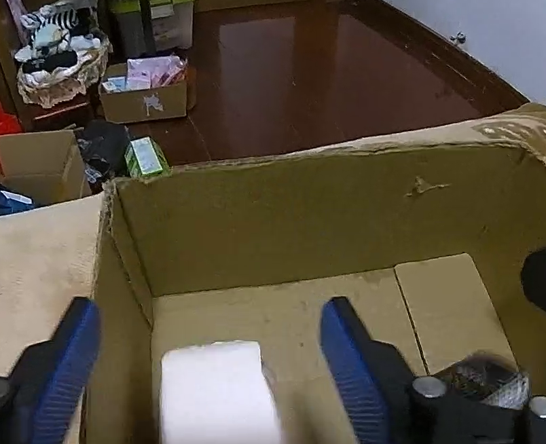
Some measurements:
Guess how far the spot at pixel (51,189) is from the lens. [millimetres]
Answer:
roughly 705 mm
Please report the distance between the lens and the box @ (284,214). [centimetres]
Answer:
roughly 22.6 cm
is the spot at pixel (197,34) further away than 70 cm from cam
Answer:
yes
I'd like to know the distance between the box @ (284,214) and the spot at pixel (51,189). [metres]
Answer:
roughly 0.638 m
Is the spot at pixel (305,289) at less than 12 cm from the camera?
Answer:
no
